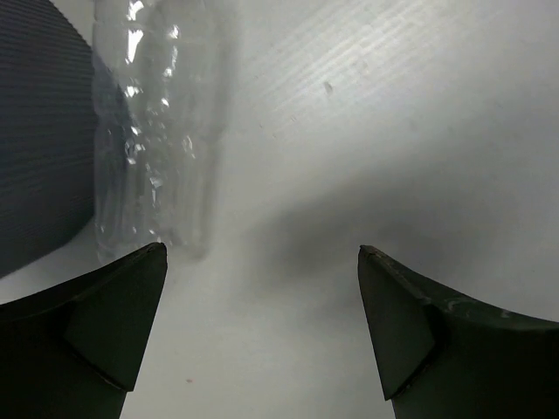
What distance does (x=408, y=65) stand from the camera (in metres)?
0.185

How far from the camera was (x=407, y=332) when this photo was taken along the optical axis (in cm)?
9.2

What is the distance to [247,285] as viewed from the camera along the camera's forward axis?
26.1 centimetres

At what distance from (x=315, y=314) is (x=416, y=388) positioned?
0.540 feet

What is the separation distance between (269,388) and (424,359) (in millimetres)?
234

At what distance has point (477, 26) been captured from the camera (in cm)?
17.0

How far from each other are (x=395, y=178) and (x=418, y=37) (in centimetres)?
7.7

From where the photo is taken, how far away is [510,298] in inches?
7.91

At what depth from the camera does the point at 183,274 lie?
27.9 cm

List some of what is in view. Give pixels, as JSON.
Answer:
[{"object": "clear bottle", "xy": [158, 131]}]

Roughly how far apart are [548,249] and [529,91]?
0.086 metres

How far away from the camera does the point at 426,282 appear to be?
0.098 metres

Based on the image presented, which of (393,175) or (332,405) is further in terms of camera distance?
(332,405)

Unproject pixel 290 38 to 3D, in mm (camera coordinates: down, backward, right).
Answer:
(-103, -201, 10)

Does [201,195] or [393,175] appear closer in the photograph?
[393,175]

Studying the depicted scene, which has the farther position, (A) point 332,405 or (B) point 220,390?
(B) point 220,390

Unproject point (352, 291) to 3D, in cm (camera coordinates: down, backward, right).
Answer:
(5.4, -23.3, 5.4)

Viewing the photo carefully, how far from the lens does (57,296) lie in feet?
0.287
